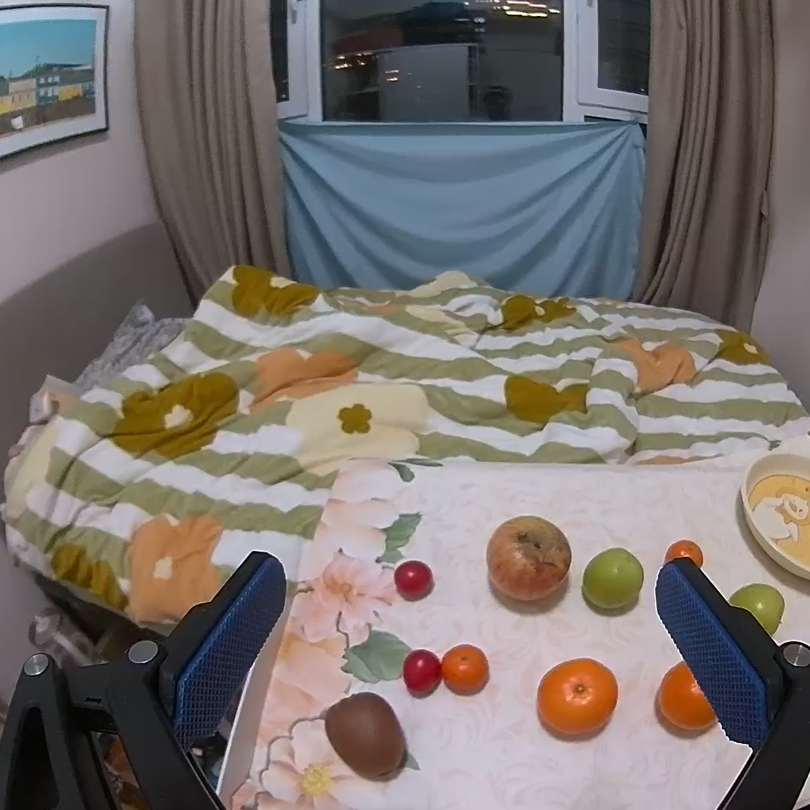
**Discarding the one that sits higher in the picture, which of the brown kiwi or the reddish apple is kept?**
The brown kiwi.

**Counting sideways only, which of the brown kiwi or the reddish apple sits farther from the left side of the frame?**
The reddish apple.

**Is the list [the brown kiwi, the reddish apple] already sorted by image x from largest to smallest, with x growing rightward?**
No.

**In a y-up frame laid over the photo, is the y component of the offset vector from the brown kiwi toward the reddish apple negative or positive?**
Positive.

